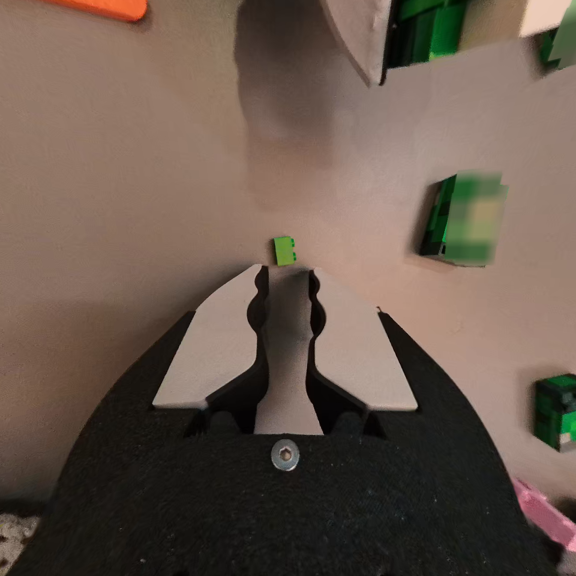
Compute the depth of the spot at (x=197, y=95) in camera coordinates.

12.8cm

When you look at this photo, can you tell me which of the two, the spot at (x=370, y=43) or the spot at (x=43, y=218), is positioned farther away from the camera that took it?

The spot at (x=43, y=218)

i need the depth for the spot at (x=530, y=251)

16.7cm

Judging from the image, how far is the spot at (x=43, y=218) from the spot at (x=294, y=553)?

17.5cm

Depth to the spot at (x=575, y=268), please.

17.4cm

the depth at the spot at (x=569, y=546)?

15.7cm

Say how far the spot at (x=370, y=43) is from the spot at (x=575, y=268).

21.6cm

